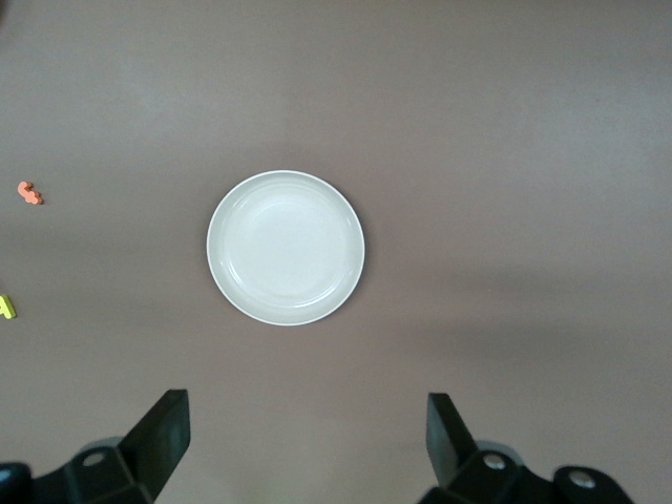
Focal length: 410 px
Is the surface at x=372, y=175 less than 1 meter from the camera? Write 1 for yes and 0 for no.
1

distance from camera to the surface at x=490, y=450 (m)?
0.109 meters

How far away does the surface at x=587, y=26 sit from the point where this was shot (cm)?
47.0 centimeters

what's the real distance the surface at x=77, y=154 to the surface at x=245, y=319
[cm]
30.4 centimeters

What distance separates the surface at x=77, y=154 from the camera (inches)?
20.4 inches

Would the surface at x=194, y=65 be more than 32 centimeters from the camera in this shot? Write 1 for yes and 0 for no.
1

